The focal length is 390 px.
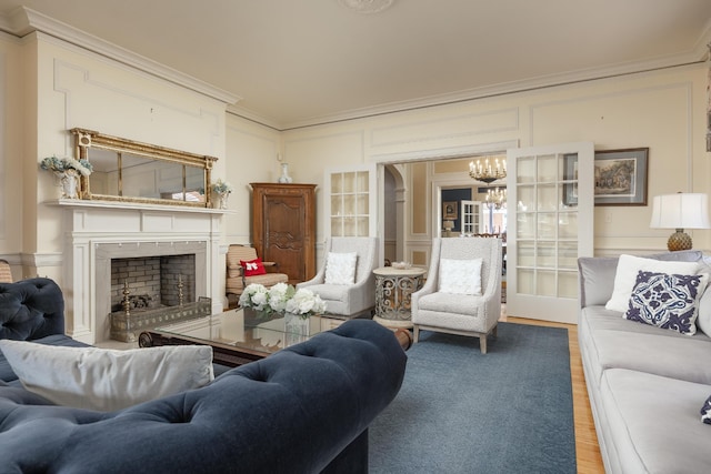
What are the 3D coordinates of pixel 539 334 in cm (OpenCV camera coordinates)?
(177, 94, 378)

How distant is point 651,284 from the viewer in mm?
2395

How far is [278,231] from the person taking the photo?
573 cm

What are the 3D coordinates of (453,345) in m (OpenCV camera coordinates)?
(0.85, 0.95, 3.42)

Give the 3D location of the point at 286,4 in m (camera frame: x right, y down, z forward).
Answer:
(-0.54, -1.81, 3.07)

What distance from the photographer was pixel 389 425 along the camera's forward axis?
202 cm

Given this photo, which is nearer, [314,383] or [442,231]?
[314,383]

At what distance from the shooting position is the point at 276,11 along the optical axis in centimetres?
316

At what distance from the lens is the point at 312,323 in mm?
2643

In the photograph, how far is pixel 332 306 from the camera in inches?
159

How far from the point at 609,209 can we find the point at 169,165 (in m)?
4.81

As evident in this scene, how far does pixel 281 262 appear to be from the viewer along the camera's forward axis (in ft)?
18.8

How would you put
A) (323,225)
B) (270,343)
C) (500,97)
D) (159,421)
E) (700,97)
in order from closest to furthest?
1. (159,421)
2. (270,343)
3. (700,97)
4. (500,97)
5. (323,225)

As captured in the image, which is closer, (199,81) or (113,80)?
(113,80)

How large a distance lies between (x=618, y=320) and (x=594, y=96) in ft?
9.65

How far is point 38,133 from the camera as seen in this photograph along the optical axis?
3.27m

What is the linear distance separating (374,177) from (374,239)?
1.31m

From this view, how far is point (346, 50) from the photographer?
150 inches

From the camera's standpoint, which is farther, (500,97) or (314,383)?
(500,97)

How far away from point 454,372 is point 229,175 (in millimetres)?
4009

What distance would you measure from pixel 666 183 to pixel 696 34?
1.36 meters

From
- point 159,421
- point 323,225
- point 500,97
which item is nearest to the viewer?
point 159,421

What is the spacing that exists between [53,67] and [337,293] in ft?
10.5
